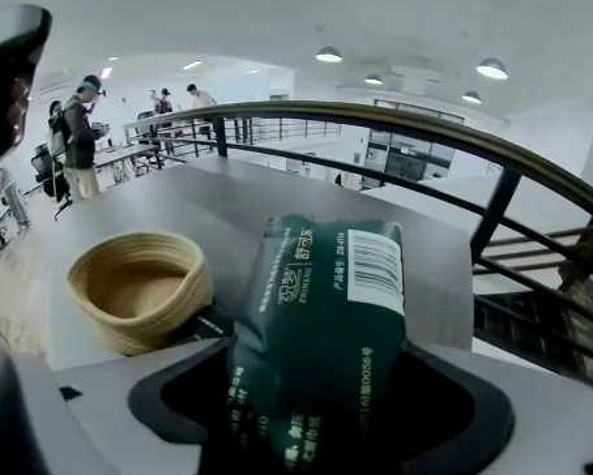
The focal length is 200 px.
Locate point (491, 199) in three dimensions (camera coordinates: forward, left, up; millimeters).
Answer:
(468, -628, 135)

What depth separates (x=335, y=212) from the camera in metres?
0.520

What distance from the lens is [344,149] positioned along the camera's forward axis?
7.074 m

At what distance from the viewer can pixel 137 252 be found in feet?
0.870

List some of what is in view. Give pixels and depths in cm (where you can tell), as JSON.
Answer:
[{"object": "dark green packet", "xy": [319, 325]}, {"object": "woven tan basket", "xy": [140, 287], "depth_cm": 25.3}]

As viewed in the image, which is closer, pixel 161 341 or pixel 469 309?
pixel 161 341

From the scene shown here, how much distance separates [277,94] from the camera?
5.166 metres

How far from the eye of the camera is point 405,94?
4.806m

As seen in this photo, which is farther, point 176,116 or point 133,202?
point 176,116

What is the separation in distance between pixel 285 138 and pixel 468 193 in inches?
220.84

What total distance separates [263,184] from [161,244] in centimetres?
47.0

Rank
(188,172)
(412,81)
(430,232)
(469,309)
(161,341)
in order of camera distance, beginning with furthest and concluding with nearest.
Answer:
(412,81)
(188,172)
(430,232)
(469,309)
(161,341)

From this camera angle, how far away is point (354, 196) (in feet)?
2.030

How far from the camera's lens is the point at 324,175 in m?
8.921

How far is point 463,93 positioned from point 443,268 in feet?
22.632

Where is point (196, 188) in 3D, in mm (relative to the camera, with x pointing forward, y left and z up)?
(655, 351, 173)

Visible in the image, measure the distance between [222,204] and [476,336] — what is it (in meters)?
1.382

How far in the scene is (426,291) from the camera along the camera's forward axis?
28.6cm
